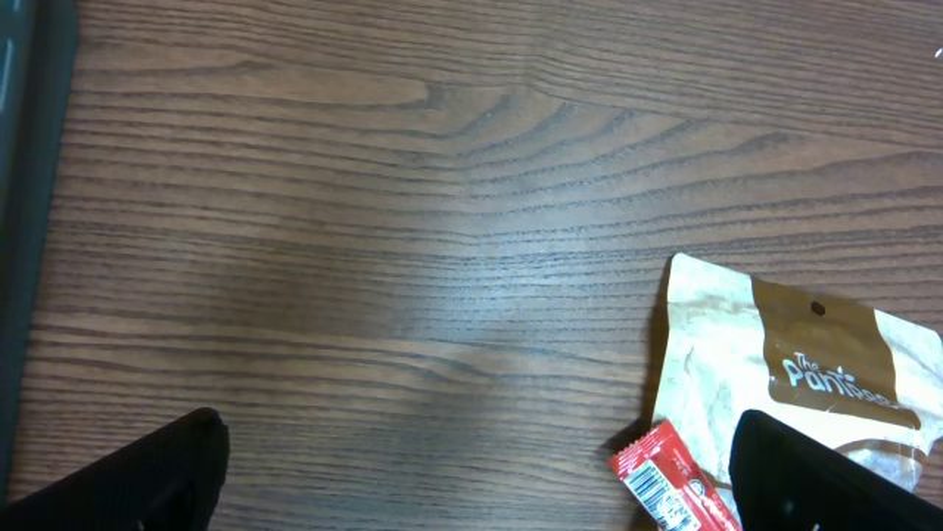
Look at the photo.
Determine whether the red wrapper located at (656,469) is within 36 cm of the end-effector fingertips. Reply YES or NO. YES.
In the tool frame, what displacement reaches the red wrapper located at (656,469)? Right: 8.2 cm, then down: 10.1 cm, then forward: 8.0 cm.
